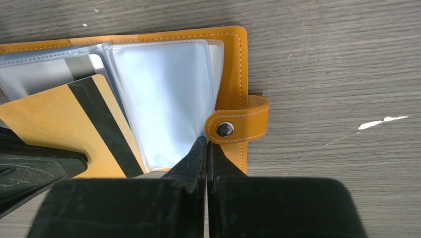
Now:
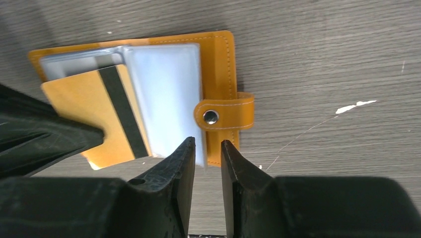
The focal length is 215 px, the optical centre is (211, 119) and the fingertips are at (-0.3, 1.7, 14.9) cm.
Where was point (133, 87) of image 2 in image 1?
[120, 98]
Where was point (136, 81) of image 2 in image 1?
[125, 89]
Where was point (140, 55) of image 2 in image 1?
[130, 55]
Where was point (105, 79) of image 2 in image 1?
[80, 93]
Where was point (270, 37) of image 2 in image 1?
[290, 39]
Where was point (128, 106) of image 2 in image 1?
[113, 123]
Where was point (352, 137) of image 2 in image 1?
[373, 155]
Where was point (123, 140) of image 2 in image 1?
[111, 161]
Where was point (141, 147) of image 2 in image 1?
[134, 165]
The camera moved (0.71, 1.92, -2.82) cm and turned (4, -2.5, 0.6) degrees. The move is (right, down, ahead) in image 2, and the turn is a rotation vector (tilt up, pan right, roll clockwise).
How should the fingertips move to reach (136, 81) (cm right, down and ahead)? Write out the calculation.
Match in image 1: (125, 89)
Lens distortion: small
Without the rotation = (125, 89) rotated by (-4, 2.5, -0.6) degrees = (136, 105)
Disparity in y = 105 - 81 = 24 px
Pixels from centre = 105 - 119 = -14 px
Depth = (focal length × move down - pixels from centre × move ahead) / disparity = (215 × 1.92 - (-14) × (-2.82)) / 24 = (412.8 - 39.48) / 24 = 373.32 / 24 = 15.6 cm
Right of the camera = (x - centre x) × depth / focal length = (136 - 211) × 15.6 / 215 = -5.4 cm
Down from the camera = (y - centre y) × depth / focal length = (81 - 119) × 15.6 / 215 = -2.8 cm
From the fingertips = (right, down, depth) - fingertips = (-5.4, -2.8, 15.6) - (-0.3, 1.7, 14.9) = (-5.1, -4.5, 0.7) cm
Would closing now pinch that exact spot? no
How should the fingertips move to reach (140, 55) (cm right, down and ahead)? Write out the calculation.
Match in image 1: (130, 55)
Lens distortion: small
Without the rotation = (130, 55) rotated by (-4, 2.5, -0.6) degrees = (141, 73)
Disparity in y = 73 - 55 = 18 px
Pixels from centre = 73 - 119 = -46 px
Depth = (focal length × move down - pixels from centre × move ahead) / disparity = (215 × 1.92 - (-46) × (-2.82)) / 18 = (412.8 - 129.72) / 18 = 283.08 / 18 = 15.7 cm
Right of the camera = (x - centre x) × depth / focal length = (140 - 211) × 15.7 / 215 = -5.2 cm
Down from the camera = (y - centre y) × depth / focal length = (55 - 119) × 15.7 / 215 = -4.7 cm
From the fingertips = (right, down, depth) - fingertips = (-5.2, -4.7, 15.7) - (-0.3, 1.7, 14.9) = (-4.9, -6.4, 0.8) cm
Would closing now pinch that exact spot? no
